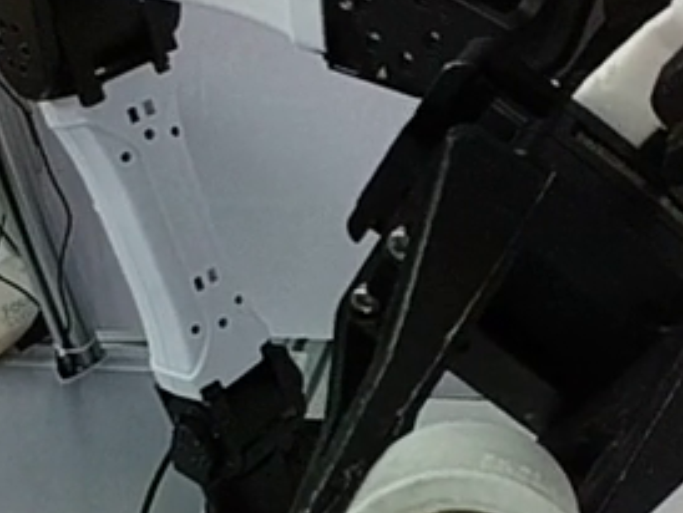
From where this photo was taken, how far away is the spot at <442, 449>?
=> approx. 0.116 m
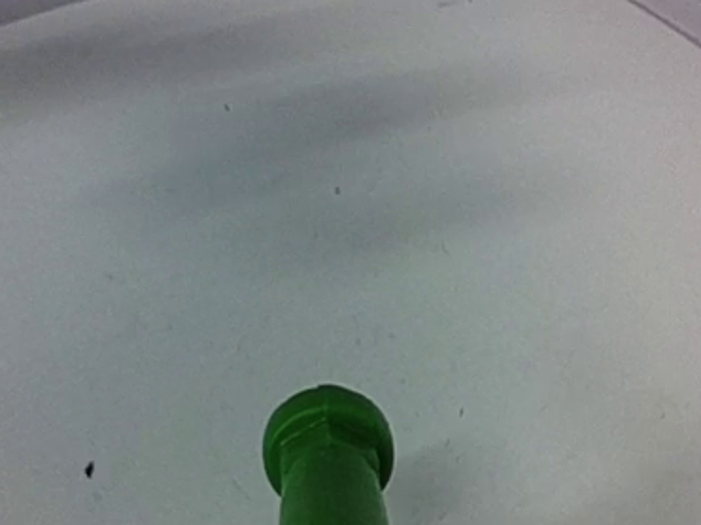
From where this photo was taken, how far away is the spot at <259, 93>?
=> approx. 0.391 m
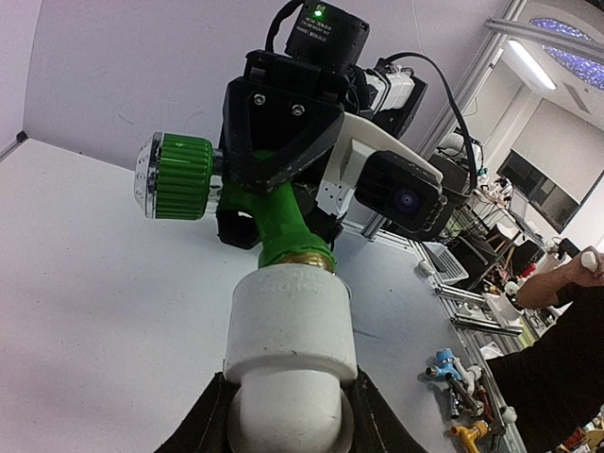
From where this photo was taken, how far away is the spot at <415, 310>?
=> approx. 0.787 m
